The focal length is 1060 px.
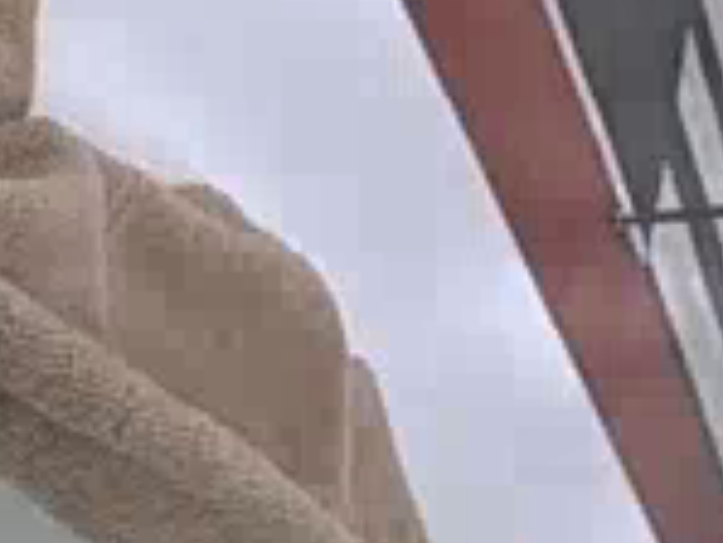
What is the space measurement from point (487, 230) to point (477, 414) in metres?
0.12

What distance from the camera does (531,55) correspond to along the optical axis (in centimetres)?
314.3

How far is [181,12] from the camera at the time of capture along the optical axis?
429 millimetres

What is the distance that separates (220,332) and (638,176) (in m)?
3.75

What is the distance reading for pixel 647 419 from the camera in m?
3.78

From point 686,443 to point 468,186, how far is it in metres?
3.78

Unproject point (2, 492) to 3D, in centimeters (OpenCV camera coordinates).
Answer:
(-11.7, 7.2, 33.2)

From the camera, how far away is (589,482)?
0.81 m

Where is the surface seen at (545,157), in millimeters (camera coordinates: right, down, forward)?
(528, -339, 3169)

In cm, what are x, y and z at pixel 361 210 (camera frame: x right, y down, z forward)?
(-0.2, -3.2, 54.8)

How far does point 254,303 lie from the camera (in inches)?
15.73

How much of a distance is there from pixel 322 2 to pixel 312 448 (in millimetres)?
230

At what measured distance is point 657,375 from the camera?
3.95m

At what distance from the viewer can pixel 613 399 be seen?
11.478 ft

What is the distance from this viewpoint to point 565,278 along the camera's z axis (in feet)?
10.54

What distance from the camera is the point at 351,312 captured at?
530mm
